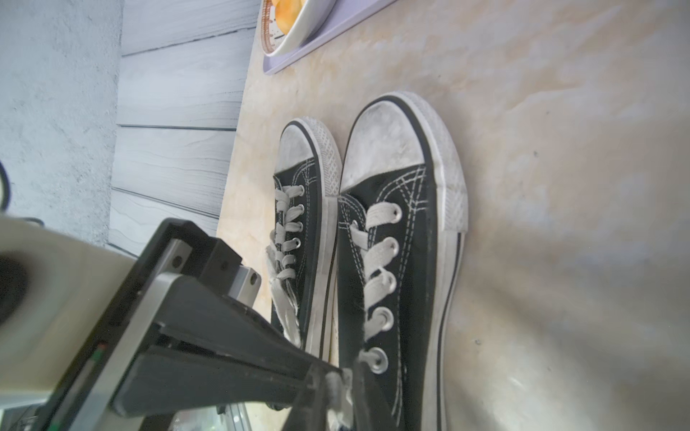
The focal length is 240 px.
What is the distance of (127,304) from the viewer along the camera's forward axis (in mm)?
95

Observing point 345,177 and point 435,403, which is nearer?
point 435,403

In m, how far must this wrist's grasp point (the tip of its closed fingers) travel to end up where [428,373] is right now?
0.040

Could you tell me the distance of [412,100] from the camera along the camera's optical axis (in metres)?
0.122

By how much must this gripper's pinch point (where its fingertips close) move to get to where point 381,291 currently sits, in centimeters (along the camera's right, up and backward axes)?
(1.8, 2.3, -1.4)

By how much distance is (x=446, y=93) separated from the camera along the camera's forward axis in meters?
0.145

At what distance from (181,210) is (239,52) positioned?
15.03 inches

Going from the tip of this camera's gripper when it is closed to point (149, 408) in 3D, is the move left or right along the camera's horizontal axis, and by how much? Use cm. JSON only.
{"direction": "left", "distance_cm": 6.2}

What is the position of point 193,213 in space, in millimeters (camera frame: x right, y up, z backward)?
(-383, 27, -629)

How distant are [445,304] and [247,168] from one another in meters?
0.439

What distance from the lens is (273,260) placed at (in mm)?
228

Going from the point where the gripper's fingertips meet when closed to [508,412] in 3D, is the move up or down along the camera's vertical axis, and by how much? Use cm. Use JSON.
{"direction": "down", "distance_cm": 2.6}

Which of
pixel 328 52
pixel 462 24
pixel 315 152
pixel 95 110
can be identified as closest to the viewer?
pixel 462 24

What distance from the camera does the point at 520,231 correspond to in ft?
0.359

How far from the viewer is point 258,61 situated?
0.461 metres

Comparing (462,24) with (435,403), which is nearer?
(435,403)

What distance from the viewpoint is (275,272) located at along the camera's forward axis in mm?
217

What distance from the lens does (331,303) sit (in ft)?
0.688

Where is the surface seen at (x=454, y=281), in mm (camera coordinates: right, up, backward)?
(52, -24, -111)

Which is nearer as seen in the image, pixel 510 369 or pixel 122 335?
pixel 122 335

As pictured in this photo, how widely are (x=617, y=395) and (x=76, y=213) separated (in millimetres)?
790

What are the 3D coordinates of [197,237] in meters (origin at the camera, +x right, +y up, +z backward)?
(-0.074, -0.006, -0.125)

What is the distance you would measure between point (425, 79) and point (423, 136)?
0.233ft

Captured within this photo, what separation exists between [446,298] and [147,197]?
27.22 inches

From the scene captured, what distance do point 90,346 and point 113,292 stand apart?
0.81 inches

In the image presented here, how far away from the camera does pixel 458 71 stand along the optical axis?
0.460ft

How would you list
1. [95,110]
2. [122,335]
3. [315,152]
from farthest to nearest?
[95,110] → [315,152] → [122,335]
